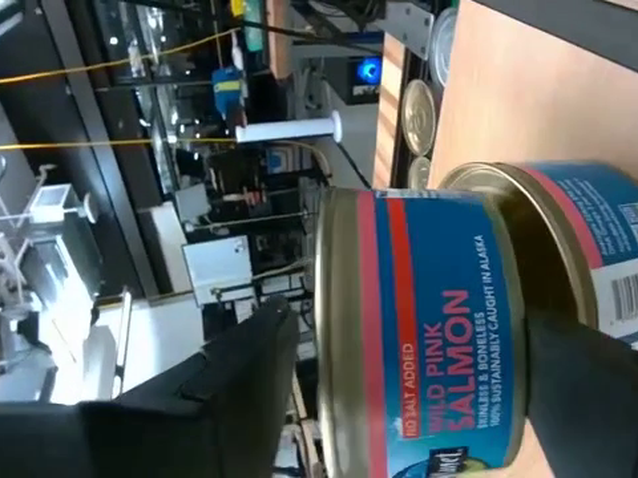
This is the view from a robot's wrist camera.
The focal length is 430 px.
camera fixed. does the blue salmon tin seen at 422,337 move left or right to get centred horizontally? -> left
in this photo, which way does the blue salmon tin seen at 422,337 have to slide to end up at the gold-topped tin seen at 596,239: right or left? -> right
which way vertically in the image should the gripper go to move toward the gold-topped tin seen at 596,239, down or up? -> up
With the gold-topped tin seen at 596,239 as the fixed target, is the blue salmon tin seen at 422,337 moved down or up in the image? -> up
